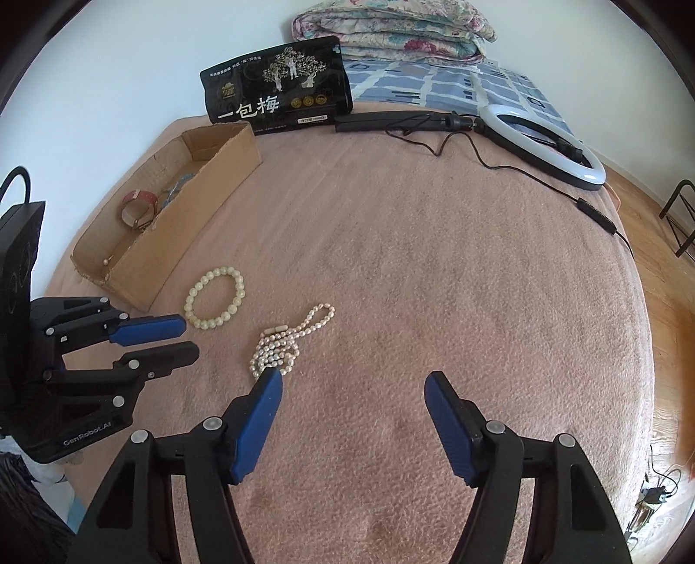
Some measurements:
Relative to the camera, the spot at (363, 303) sits at a depth of eight inches.
For the spot at (290, 411) versus the spot at (461, 288), the deeper object is the spot at (461, 288).
The depth at the spot at (233, 254) is nine inches.
Of the spot at (493, 382) and the spot at (380, 270), the one sitting further away is the spot at (380, 270).
